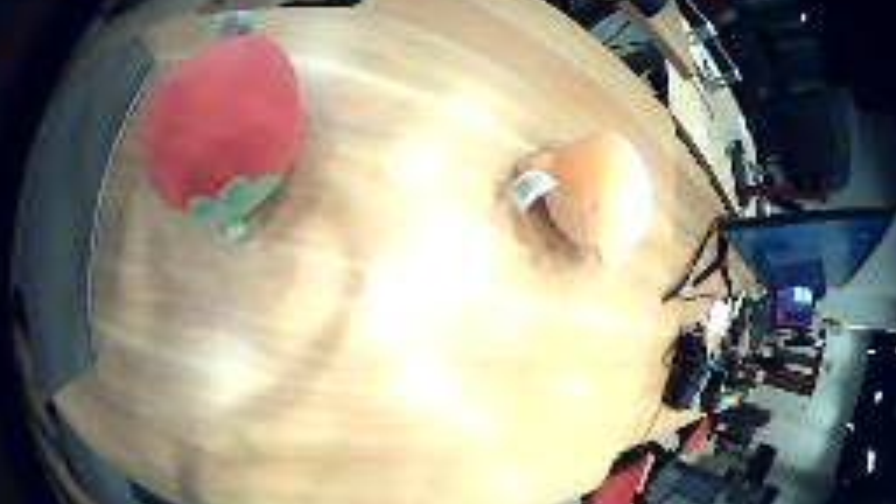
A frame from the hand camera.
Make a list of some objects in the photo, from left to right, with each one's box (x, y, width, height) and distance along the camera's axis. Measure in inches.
1. orange plush toy: [514, 133, 140, 133], 7.6 in
2. red chair: [682, 416, 32, 39], 54.3 in

